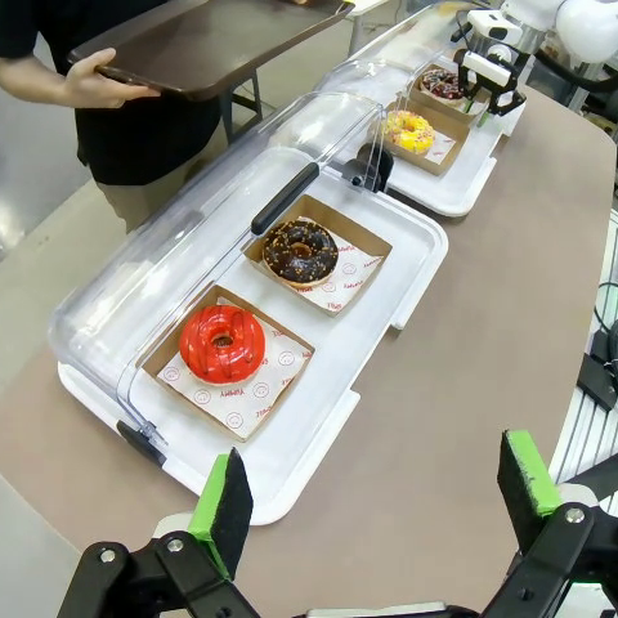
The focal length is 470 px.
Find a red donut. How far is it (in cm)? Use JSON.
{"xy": [222, 337], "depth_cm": 49.7}
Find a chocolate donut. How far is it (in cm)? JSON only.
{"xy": [299, 250], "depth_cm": 56.8}
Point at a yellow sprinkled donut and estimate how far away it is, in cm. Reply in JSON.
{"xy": [407, 129], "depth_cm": 72.2}
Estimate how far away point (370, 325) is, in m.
0.552
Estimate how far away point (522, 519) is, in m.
0.107
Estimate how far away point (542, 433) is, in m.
0.525
